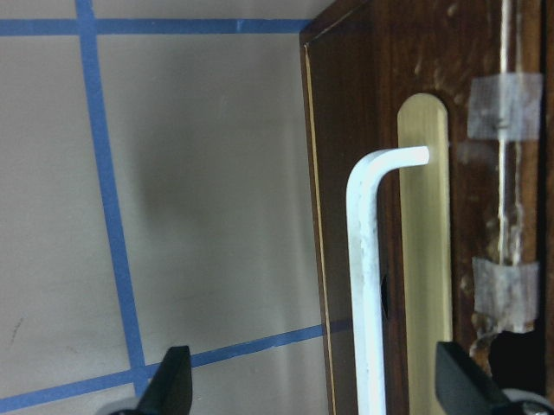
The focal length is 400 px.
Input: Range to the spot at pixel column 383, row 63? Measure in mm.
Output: Approximately 184 mm.
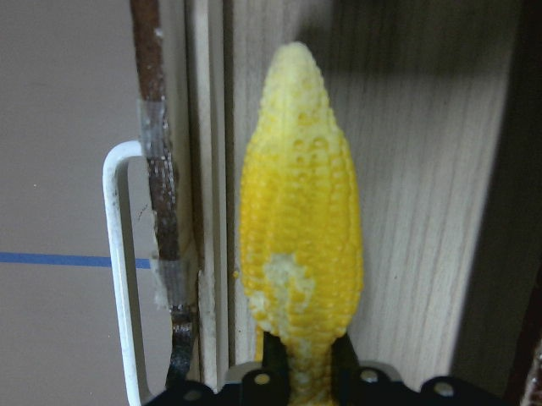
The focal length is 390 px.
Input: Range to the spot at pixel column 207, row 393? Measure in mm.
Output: Approximately 106 mm.
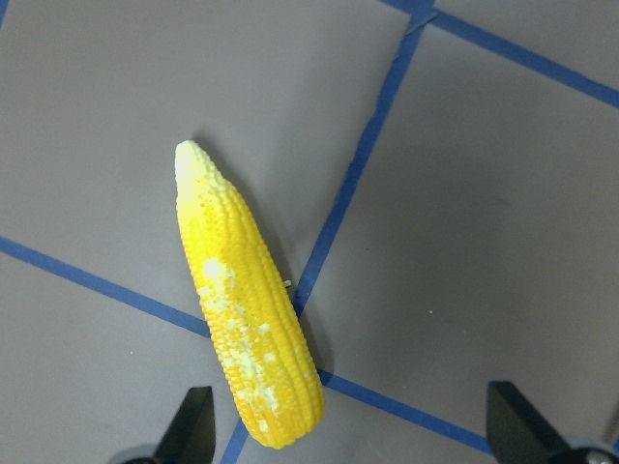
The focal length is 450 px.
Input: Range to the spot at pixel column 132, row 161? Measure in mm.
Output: Approximately 284 mm.
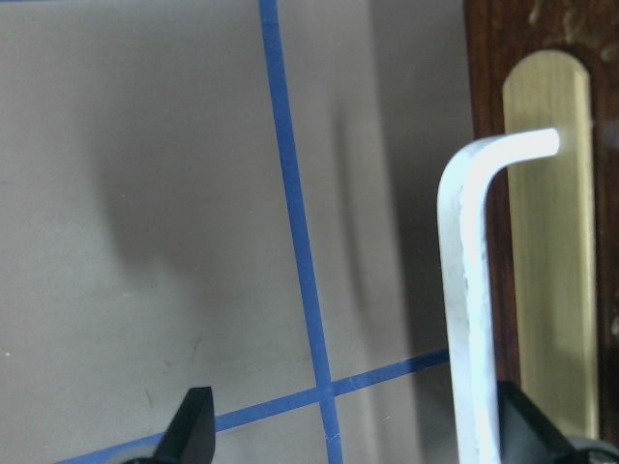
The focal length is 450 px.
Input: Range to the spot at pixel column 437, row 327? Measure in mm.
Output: Approximately 300 mm.
